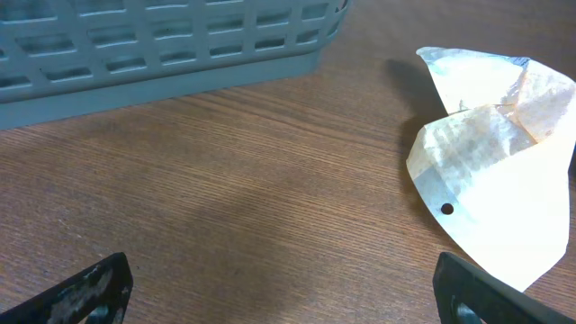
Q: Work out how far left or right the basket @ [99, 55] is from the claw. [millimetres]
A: Left by 130 mm
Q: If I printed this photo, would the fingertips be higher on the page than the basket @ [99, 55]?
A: No
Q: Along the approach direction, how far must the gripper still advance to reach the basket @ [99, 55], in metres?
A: 0.140 m
